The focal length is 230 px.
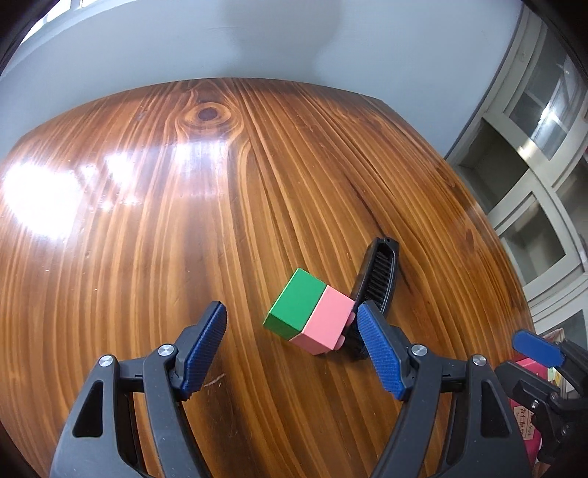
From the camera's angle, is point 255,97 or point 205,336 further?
point 255,97

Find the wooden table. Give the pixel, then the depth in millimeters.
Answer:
[184, 221], 160 millimeters

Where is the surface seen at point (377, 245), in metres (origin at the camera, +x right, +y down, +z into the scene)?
(0.067, 0.000, 0.167)

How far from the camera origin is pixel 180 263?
0.142 m

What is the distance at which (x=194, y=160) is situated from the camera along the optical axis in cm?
19.9

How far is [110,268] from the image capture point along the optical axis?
125 mm

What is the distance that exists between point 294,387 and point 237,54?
571 millimetres

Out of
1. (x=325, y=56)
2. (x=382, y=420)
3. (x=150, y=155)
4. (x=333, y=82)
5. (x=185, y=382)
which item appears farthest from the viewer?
(x=333, y=82)

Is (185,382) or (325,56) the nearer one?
(185,382)

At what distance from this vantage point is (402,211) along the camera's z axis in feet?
0.738

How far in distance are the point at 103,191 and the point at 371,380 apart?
0.275 metres

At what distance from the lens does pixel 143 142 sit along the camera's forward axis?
0.663ft

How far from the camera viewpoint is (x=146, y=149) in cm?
19.6

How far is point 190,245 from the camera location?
15.1cm

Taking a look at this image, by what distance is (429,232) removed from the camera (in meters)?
0.219

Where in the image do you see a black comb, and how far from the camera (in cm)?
(379, 272), 15.4 cm

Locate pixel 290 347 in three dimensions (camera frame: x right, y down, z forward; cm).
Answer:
(0.0, 6.2, 13.0)

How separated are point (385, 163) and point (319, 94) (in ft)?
0.751

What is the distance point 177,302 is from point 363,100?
540mm
